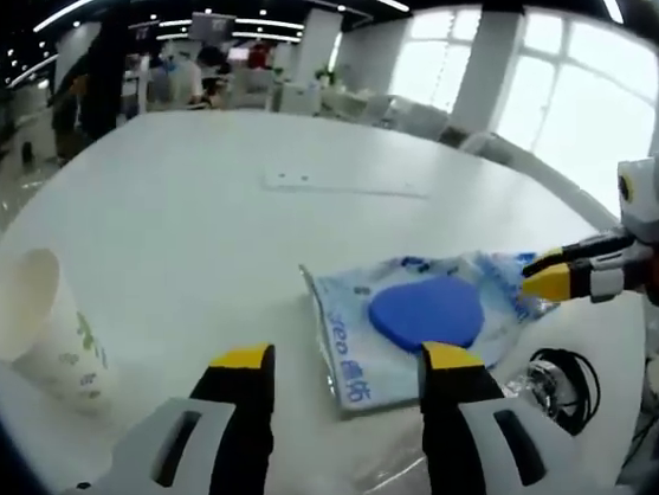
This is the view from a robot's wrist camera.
What distance is the spot at pixel [465, 126] from the camera at?
=> around 2.40 metres
What distance is the spot at pixel [395, 357] from the camera at?
=> around 0.16 metres
What distance is the spot at pixel [537, 97] from the camera at?
=> around 1.48 metres
What distance is the spot at pixel [304, 44] from the camera at?
=> around 4.02 metres
What distance is the spot at pixel [294, 167] from the camera at?
=> around 0.39 metres
What distance is the spot at pixel [525, 178] from the camera at?
=> around 1.22 metres
What's the distance to the spot at pixel [246, 78] from the camera position?
=> around 2.32 metres
